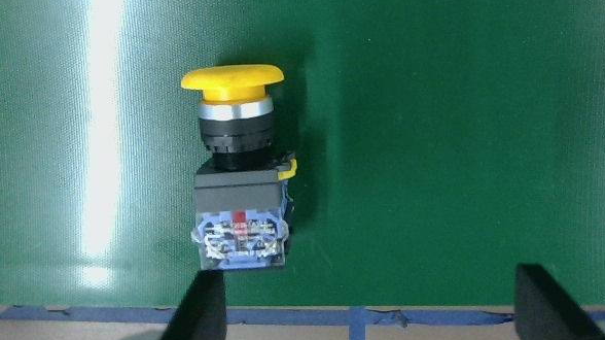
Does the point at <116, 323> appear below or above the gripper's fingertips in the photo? In the photo, the point at <116, 323> is below the gripper's fingertips.
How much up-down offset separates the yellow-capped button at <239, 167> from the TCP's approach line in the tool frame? In the gripper's own frame, the yellow-capped button at <239, 167>'s up/down displacement from the approach line is 32 millimeters up.
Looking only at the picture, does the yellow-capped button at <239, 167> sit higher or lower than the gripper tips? In the picture, the yellow-capped button at <239, 167> appears higher than the gripper tips.
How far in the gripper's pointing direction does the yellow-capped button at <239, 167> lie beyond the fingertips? Counting only the direction the gripper points, the yellow-capped button at <239, 167> is ahead of the jaw tips by 22 millimeters.
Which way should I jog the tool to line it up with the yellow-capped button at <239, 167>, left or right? The yellow-capped button at <239, 167> lies to the gripper's left.
